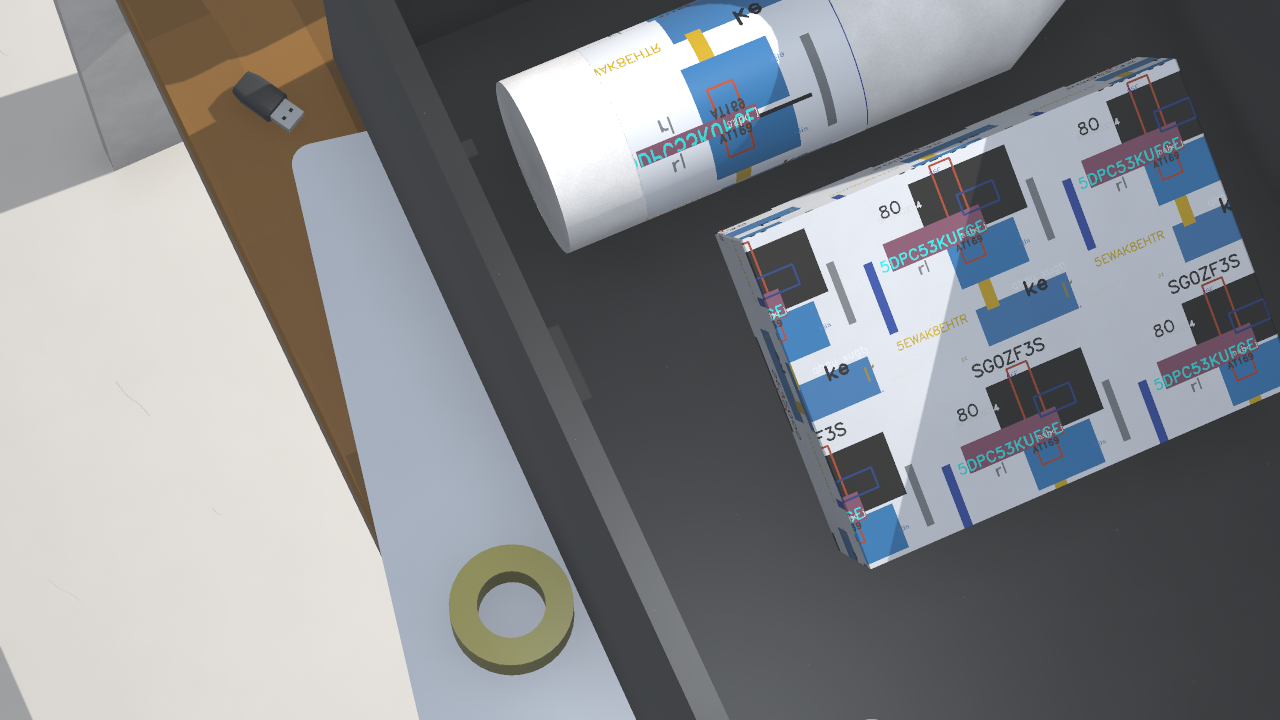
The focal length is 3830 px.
1. Would the surface at (x=597, y=103) be more than 3 metres from the camera in this shot?
no
2. Depth estimate for the plug at (x=267, y=101), please.
approximately 1.87 metres
3. What is the depth value of the box at (x=1005, y=309)?
approximately 1.75 metres
4. How far does the camera sit from the surface at (x=1218, y=250)?
approximately 1.76 metres
